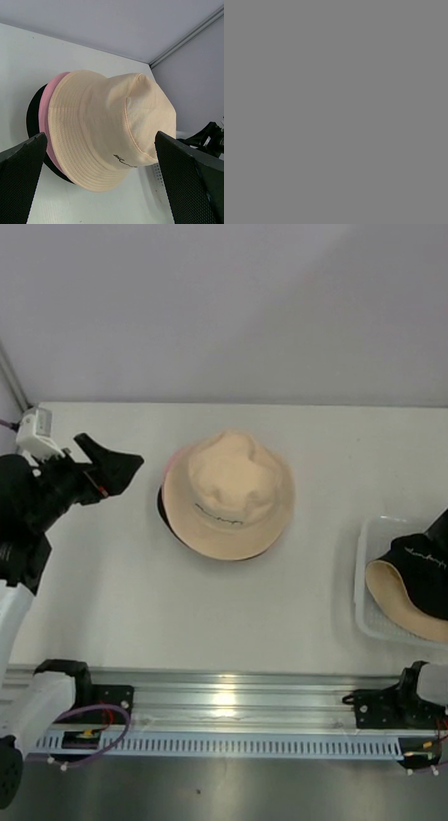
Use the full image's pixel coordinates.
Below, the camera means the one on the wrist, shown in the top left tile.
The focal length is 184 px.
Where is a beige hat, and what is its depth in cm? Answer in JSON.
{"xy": [105, 126], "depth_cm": 28.5}
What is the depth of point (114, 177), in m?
0.371
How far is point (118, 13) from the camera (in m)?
0.639
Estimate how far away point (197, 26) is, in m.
0.842
